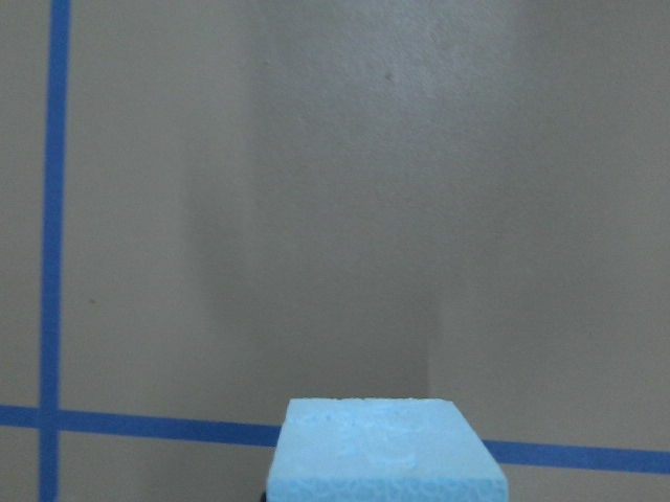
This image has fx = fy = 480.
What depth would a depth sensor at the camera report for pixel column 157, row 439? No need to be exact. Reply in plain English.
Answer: Along the camera's viewing axis, pixel column 157, row 439 is 213 millimetres out.
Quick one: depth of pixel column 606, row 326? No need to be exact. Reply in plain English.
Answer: The distance between the camera and pixel column 606, row 326 comes out to 204 millimetres.
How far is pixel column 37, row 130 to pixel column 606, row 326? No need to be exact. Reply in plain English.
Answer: Pixel column 606, row 326 lies at a distance from pixel column 37, row 130 of about 262 millimetres.
